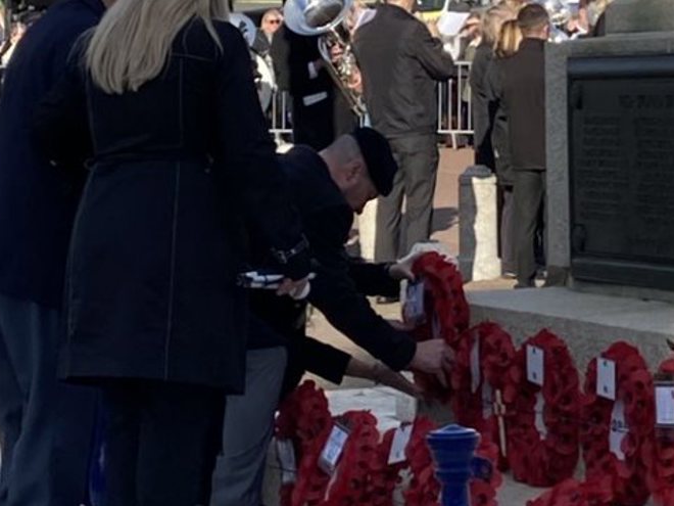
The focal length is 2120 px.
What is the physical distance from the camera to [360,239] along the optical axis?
601 inches

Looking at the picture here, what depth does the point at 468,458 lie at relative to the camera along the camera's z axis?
452 centimetres

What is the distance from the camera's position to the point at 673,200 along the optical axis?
252 inches

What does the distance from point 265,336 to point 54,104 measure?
3.88 ft

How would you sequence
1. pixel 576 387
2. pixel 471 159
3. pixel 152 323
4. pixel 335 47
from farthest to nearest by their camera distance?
pixel 471 159 → pixel 335 47 → pixel 576 387 → pixel 152 323

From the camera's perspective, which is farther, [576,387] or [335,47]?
[335,47]

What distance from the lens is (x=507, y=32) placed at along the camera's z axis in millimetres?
13235

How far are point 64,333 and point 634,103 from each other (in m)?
2.07

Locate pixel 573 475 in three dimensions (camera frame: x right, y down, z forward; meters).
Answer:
(0.70, 0.66, 6.29)

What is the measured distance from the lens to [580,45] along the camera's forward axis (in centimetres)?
687

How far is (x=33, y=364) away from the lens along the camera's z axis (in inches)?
237

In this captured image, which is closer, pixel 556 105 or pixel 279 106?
pixel 556 105

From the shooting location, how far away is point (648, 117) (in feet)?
21.2

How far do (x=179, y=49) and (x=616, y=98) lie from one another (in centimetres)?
191

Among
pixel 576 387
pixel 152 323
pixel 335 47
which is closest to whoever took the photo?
pixel 152 323

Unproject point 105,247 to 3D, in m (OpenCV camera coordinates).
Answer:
(-0.57, -0.01, 5.21)

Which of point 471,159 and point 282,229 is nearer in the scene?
point 282,229

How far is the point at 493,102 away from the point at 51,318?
858 cm

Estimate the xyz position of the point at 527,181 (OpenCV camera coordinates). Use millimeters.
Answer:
(1187, -446, 13243)

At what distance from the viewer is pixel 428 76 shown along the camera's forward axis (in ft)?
45.3

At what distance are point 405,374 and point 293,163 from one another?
6.04 ft

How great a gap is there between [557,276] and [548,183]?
1.63 ft

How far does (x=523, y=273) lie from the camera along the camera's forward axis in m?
13.2
